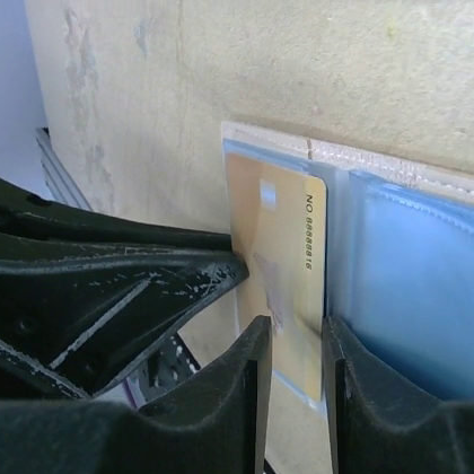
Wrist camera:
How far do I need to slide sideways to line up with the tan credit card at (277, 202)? 0.3 in left
